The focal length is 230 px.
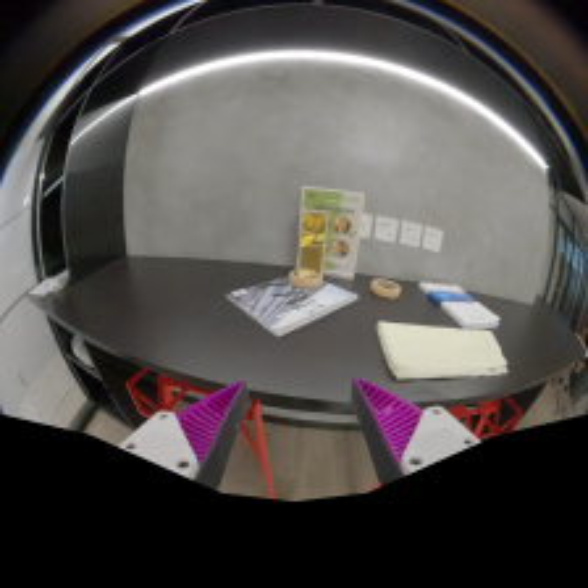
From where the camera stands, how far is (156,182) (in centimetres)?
80.2

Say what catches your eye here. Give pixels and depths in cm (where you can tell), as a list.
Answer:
- pale yellow towel (439, 347): 43.1 cm
- grey striped booklet (292, 303): 59.9 cm
- tape roll (387, 287): 74.7 cm
- dark round table (185, 321): 49.8 cm
- white-blue packet (460, 308): 60.8 cm
- printed standing card (326, 240)

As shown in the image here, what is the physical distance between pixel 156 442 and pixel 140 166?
1.18 meters

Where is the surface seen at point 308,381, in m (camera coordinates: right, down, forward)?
(0.024, 0.149, 0.368)

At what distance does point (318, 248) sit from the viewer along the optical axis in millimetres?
674

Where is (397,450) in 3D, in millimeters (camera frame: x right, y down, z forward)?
(44, 67, 72)

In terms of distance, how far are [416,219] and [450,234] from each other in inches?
6.81

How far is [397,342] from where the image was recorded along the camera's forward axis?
449mm

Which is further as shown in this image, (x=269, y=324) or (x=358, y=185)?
(x=358, y=185)

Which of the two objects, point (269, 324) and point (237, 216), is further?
point (237, 216)

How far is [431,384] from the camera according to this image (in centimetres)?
35.4

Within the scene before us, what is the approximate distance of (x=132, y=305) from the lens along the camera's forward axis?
0.53 meters

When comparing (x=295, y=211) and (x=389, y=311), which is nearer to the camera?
(x=389, y=311)

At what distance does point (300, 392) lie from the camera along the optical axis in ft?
1.13

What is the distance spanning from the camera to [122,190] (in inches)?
32.12

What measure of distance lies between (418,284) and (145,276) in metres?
1.05

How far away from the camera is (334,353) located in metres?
0.44

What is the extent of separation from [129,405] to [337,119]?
1807 millimetres
